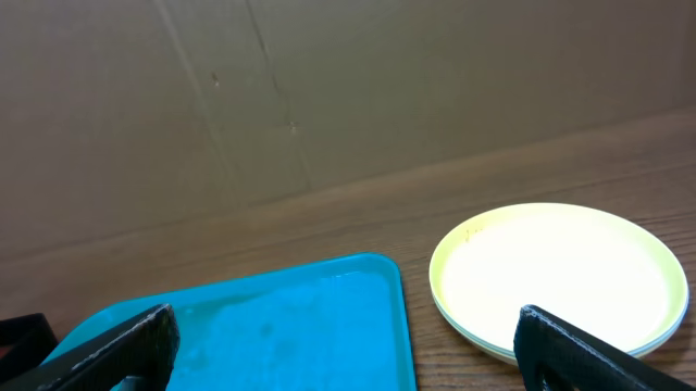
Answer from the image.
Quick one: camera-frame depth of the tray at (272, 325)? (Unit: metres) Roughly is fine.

Its depth is about 0.36 m.

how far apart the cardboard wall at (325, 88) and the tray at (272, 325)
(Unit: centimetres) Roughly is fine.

Around 38 cm.

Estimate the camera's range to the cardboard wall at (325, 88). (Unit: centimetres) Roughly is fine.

It's about 58 cm away.

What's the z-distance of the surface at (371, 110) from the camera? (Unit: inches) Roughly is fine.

I'd estimate 23 in.

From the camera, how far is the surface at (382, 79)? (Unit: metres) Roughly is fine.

That's 0.56 m.

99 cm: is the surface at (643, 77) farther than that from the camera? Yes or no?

no

